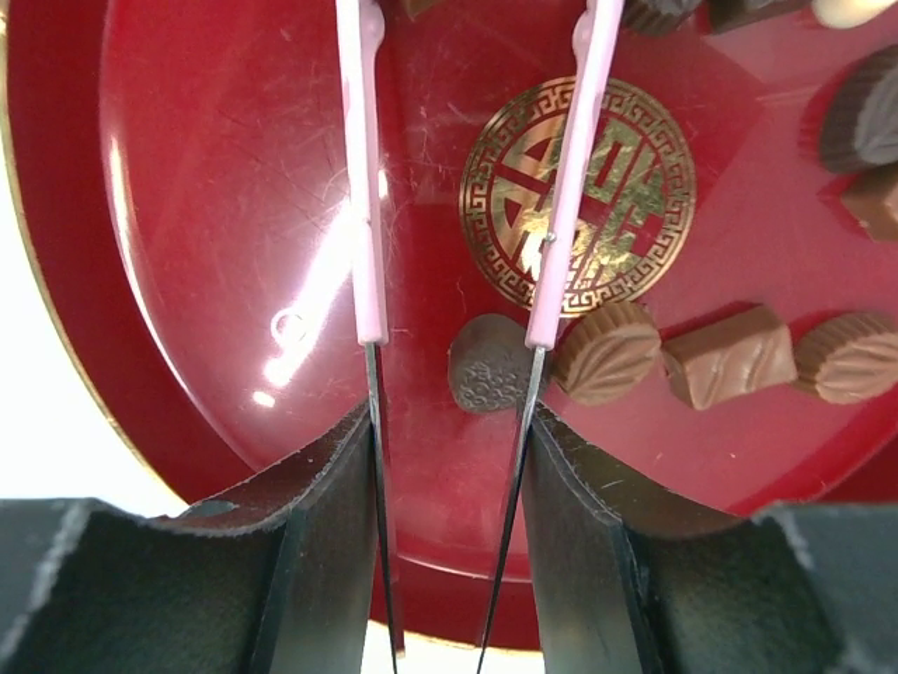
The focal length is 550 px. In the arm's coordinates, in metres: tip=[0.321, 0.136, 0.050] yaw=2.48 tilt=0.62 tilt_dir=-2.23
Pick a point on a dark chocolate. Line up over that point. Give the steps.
Dark chocolate: at (859, 136)
Spot straight below the gripper: (451, 383)
Error right in the image ≈ 0.110 m
Error up in the image ≈ 0.069 m
Image right, in the arm's axes = (cos(yaw), sin(yaw)) = (cos(2.48), sin(2.48)) = (-0.789, 0.614)
Image up, in the arm's axes = (-sin(yaw), cos(yaw)) = (-0.614, -0.789)
Move = error right · image right + error up · image up = 0.110 · (-0.789, 0.614) + 0.069 · (-0.614, -0.789) = (-0.129, 0.013) m
New position = tip + move = (0.321, 0.136) + (-0.129, 0.013) = (0.192, 0.149) m
Distance to move = √((-0.129)² + 0.013²) = 0.130 m
Lined up before the move (within 0.02 m)? 0.130 ≥ 0.02, so no
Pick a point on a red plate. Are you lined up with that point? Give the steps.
Red plate: at (213, 136)
Spot straight below the gripper: (451, 383)
Error right in the image ≈ -0.068 m
Error up in the image ≈ 0.071 m
Image right, in the arm's axes = (cos(yaw), sin(yaw)) = (cos(2.48), sin(2.48)) = (-0.789, 0.614)
Image up, in the arm's axes = (-sin(yaw), cos(yaw)) = (-0.614, -0.789)
Move = error right · image right + error up · image up = -0.068 · (-0.789, 0.614) + 0.071 · (-0.614, -0.789) = (0.010, -0.098) m
New position = tip + move = (0.321, 0.136) + (0.010, -0.098) = (0.331, 0.038) m
Distance to move = √(0.010² + (-0.098)²) = 0.099 m
Lined up (within 0.02 m)? 0.099 ≥ 0.02, so no
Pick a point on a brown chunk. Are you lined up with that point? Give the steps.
Brown chunk: at (846, 358)
Spot straight below the gripper: (451, 383)
Error right in the image ≈ 0.119 m
Error up in the image ≈ 0.007 m
Image right, in the arm's axes = (cos(yaw), sin(yaw)) = (cos(2.48), sin(2.48)) = (-0.789, 0.614)
Image up, in the arm's axes = (-sin(yaw), cos(yaw)) = (-0.614, -0.789)
Move = error right · image right + error up · image up = 0.119 · (-0.789, 0.614) + 0.007 · (-0.614, -0.789) = (-0.098, 0.068) m
New position = tip + move = (0.321, 0.136) + (-0.098, 0.068) = (0.223, 0.204) m
Distance to move = √((-0.098)² + 0.068²) = 0.119 m
Lined up (within 0.02 m)? 0.119 ≥ 0.02, so no
